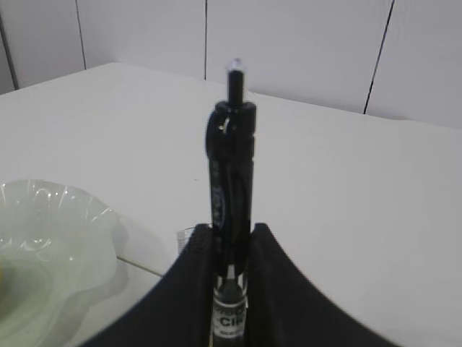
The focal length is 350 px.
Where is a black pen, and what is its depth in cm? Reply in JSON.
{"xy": [229, 141], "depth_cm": 9.2}
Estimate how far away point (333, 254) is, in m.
0.385
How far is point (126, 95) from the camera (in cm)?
80.6
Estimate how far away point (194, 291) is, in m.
0.079
